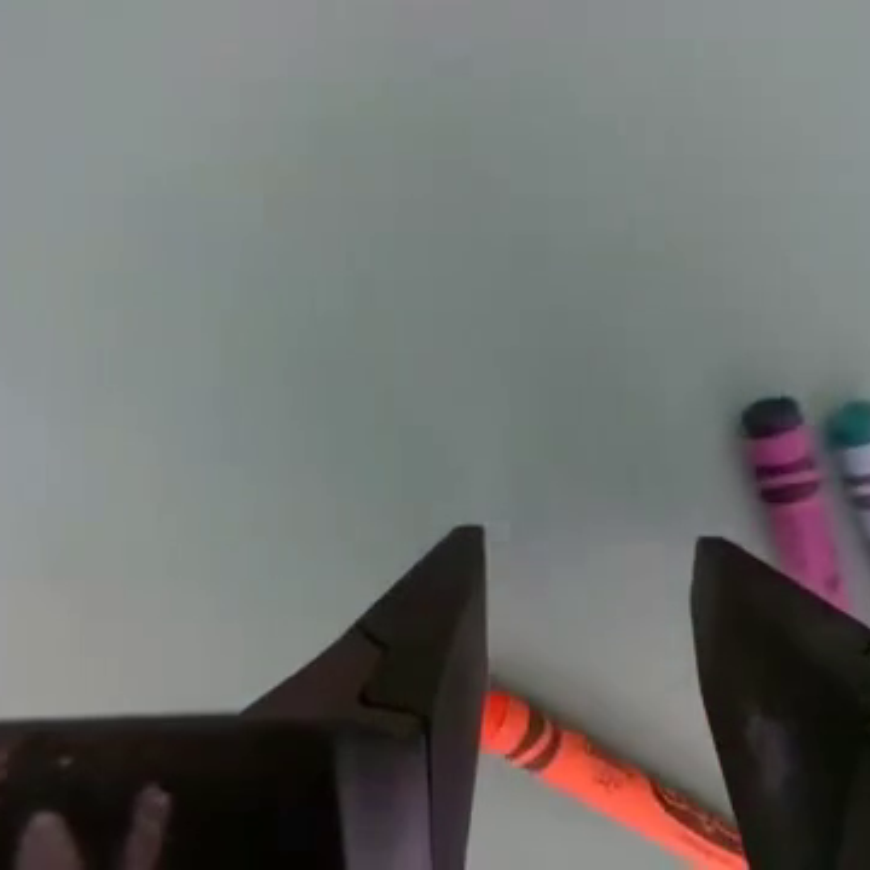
### If the robot moves its gripper to the left, does the gripper head toward the purple-pink crayon at x=796, y=494?
(1) Yes (2) No
(2)

### is the orange crayon at x=588, y=774 down or up from the purple-pink crayon at x=796, y=494 in the frame
(1) down (2) up
(1)

### In this wrist-camera shot, is the purple-pink crayon at x=796, y=494 to the right or the left of the orange crayon at x=588, y=774?
(1) left (2) right
(2)

